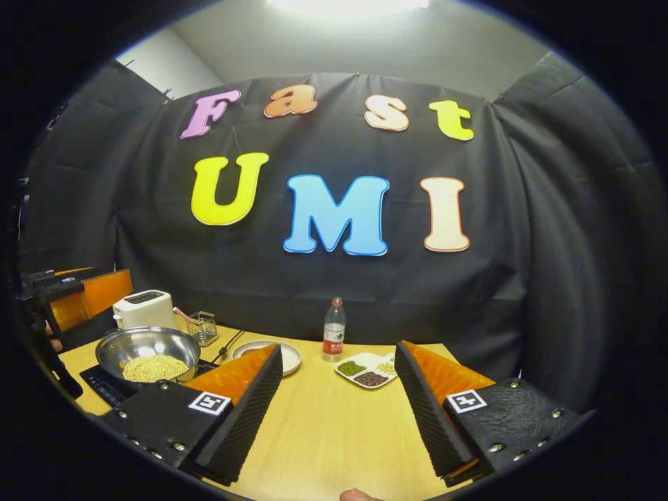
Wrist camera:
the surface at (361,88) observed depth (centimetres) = 77.0
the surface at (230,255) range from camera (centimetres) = 76.1
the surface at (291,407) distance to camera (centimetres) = 36.7
